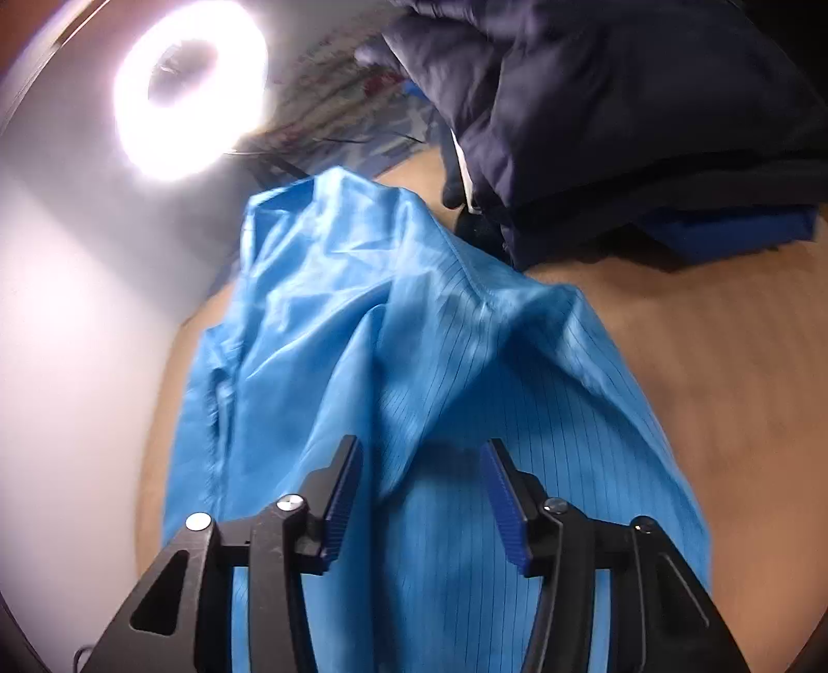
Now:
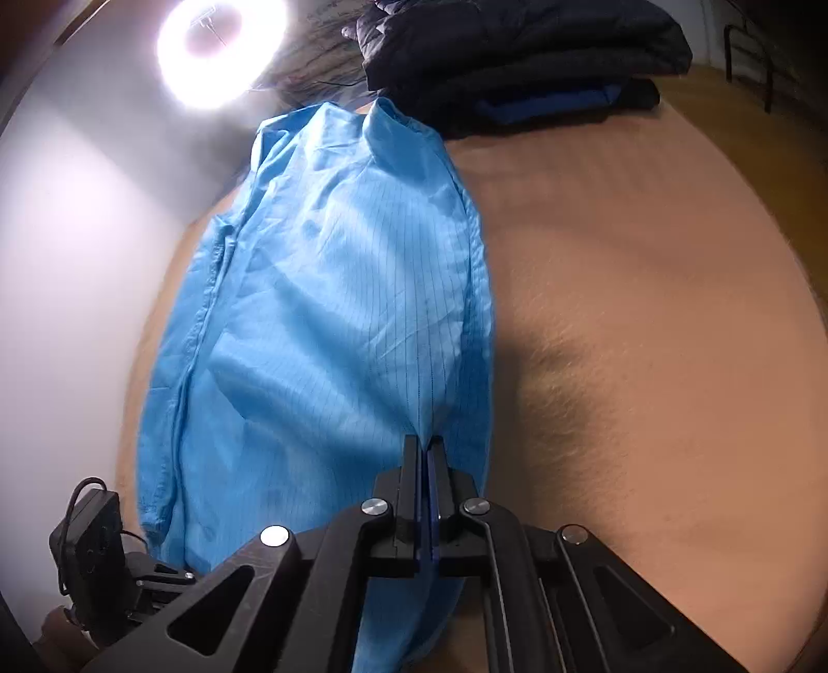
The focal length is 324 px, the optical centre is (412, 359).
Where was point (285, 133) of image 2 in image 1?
[284, 214]
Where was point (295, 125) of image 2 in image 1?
[297, 202]
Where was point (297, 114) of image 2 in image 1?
[299, 186]
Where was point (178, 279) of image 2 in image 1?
[174, 404]
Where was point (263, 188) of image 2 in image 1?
[260, 305]
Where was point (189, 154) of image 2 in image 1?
[175, 235]
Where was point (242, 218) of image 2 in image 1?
[240, 351]
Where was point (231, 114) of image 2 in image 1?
[221, 182]
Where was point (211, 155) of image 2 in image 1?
[201, 234]
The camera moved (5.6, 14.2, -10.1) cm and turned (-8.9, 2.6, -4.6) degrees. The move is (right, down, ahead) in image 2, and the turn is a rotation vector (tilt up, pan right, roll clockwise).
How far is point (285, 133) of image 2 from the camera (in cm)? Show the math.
In image 1: (284, 214)
Lens distortion: too large to triangulate
Depth ≈ 44.1 cm
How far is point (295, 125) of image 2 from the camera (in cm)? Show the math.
In image 1: (297, 202)
Lens distortion: too large to triangulate
Depth ≈ 44.1 cm
